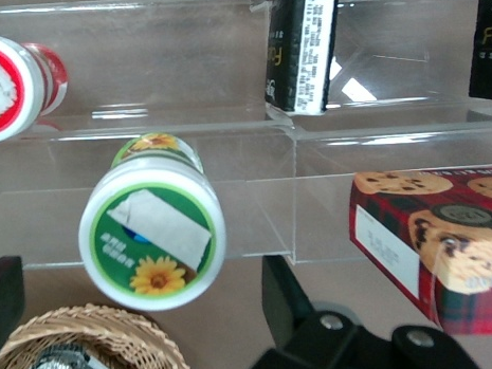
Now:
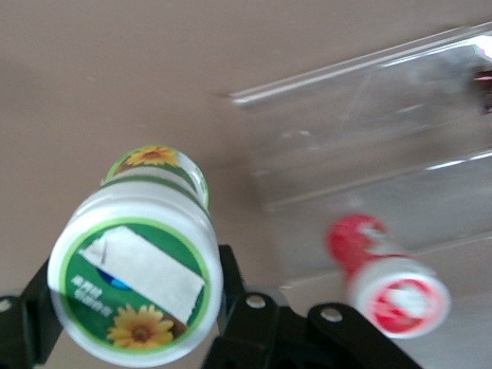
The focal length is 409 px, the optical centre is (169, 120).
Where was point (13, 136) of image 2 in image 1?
out of view
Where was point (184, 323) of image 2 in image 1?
moved
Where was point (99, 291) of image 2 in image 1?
moved
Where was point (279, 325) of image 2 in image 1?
on the gripper
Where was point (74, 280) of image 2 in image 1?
moved
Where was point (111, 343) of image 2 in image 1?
moved
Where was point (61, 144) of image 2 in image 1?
out of view
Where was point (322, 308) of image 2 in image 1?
on the gripper
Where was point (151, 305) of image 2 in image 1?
moved
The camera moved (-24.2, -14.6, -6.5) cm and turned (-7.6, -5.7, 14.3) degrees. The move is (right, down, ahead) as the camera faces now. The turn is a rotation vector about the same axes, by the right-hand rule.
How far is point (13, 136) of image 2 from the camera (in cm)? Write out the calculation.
Same point in image 1: out of view, so can't triangulate
Estimated depth ≈ 43.0 cm
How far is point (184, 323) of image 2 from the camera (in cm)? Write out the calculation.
Same point in image 1: it moved, so can't triangulate
Estimated depth ≈ 11.8 cm
